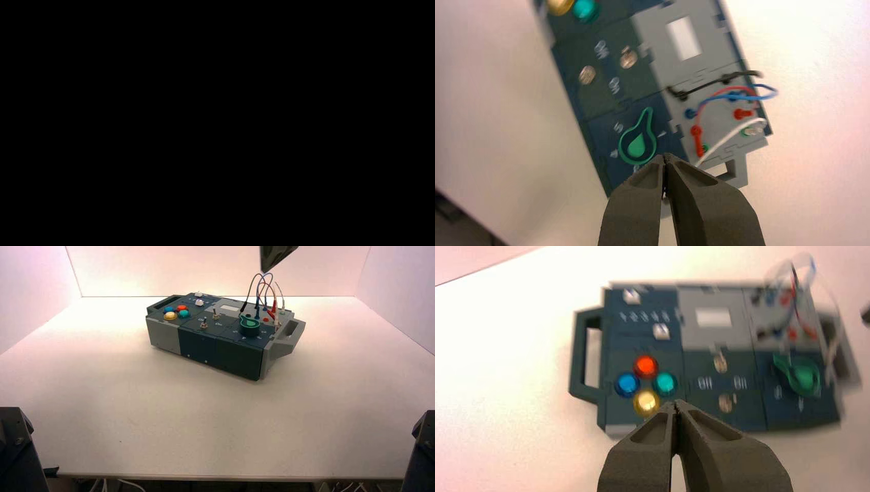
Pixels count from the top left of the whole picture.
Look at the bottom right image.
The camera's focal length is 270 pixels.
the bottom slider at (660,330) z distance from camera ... 36 cm.
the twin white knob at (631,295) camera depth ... 38 cm.
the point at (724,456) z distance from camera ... 8 cm.
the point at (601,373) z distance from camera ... 34 cm.
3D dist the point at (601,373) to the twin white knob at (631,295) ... 12 cm.
